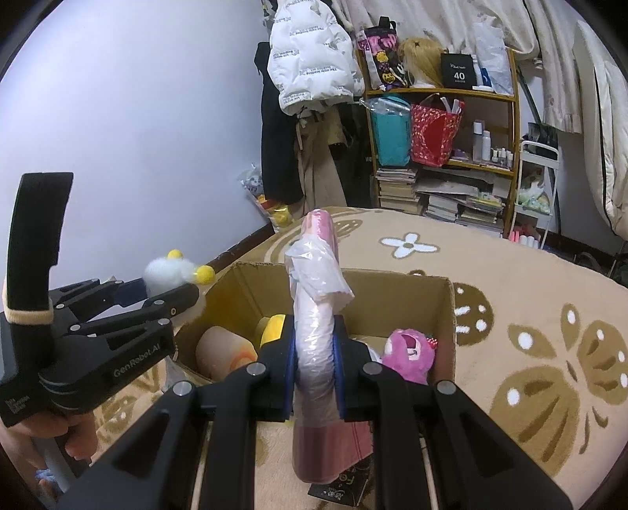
Give the 3D distance separating point (327, 424) and point (263, 107). Answer in cm. Reply in plain English. -> Point (327, 424) and point (263, 107) sit about 120.3 centimetres from each other.
Find the depth of point (430, 332). Answer in cm. Reply in plain English. -> In this image, the depth of point (430, 332) is roughly 24.3 centimetres.
Compute the norm of the vector from point (362, 187) to point (514, 210). Answer in cm. Reply in plain English. -> Taking depth into account, point (362, 187) and point (514, 210) are 77.9 centimetres apart.
Give the depth of point (141, 360) relative to the camera. Answer in cm. Reply in plain English. -> The range from the camera to point (141, 360) is 9.0 centimetres.
